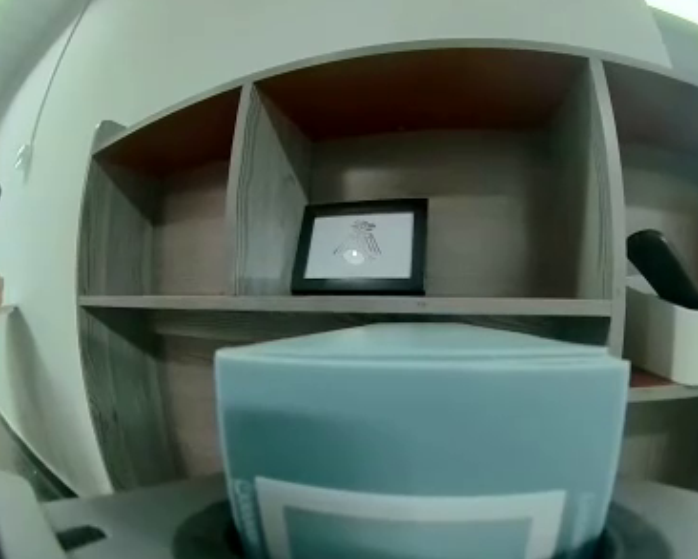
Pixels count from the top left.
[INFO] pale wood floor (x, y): No pale wood floor in view
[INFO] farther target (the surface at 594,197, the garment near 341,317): Not in frame
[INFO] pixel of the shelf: 170,302
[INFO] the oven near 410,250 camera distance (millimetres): No oven in this image
